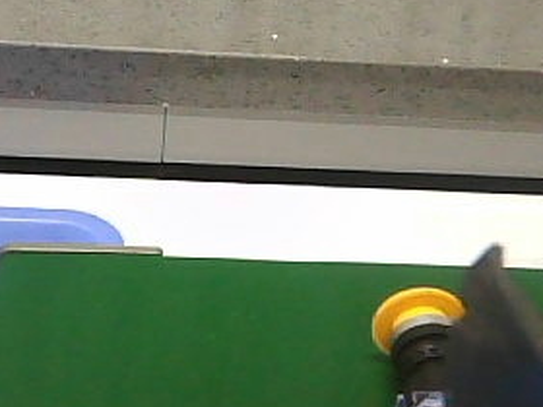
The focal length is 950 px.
Pixel [351, 82] vs pixel [225, 355]: how much deeper into the scene is the first?
Options: 21cm | 86cm | 43cm
21cm
Is pixel [351, 59] in front of pixel [351, 382], as seen from the camera?
Options: Yes | No
No
How much larger is the depth of pixel [417, 192] than that of pixel [353, 371]?
Options: 56cm | 12cm | 26cm
26cm
Taking depth into account, what's the distance between pixel [351, 382] and pixel [351, 82]?
Options: 26cm | 40cm
26cm
Pixel [255, 111] is how far from the camera?
Options: 41cm | 93cm | 62cm | 27cm
62cm
I want to know how far pixel [255, 111] is from pixel [417, 192].
Options: 7cm | 13cm
13cm
How far does pixel [353, 371] sit from pixel [351, 59]?
Options: 81cm | 26cm | 46cm
26cm
